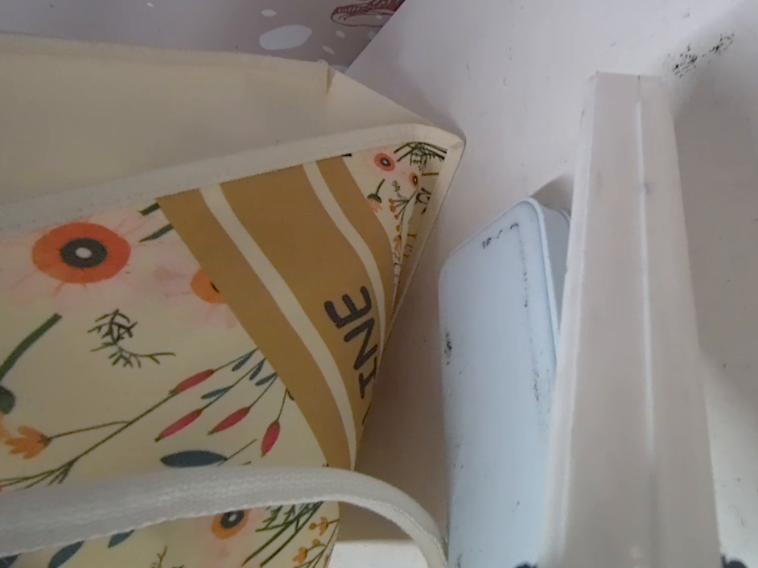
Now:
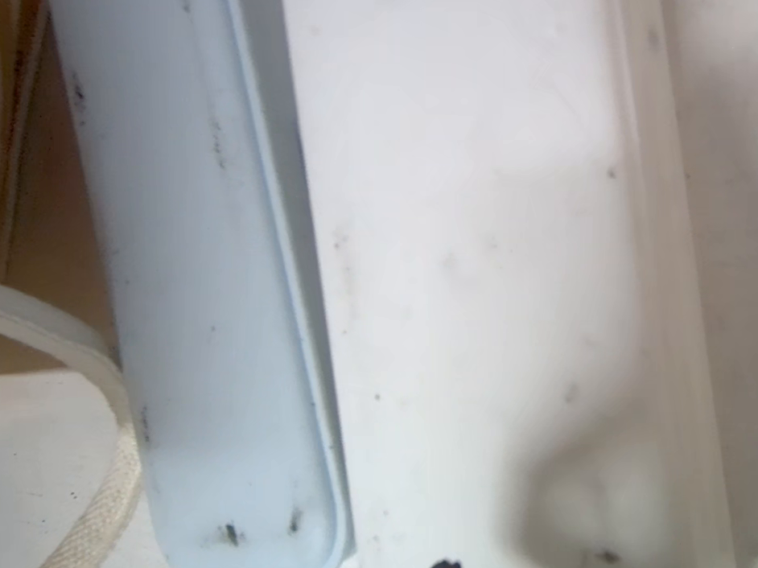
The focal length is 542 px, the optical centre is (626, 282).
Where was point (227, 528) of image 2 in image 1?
out of view
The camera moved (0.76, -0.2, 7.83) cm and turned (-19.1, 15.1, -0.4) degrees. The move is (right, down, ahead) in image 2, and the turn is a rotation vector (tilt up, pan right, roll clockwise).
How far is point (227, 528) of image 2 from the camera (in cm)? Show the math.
Same point in image 1: out of view, so can't triangulate
Estimated depth ≈ 15.5 cm
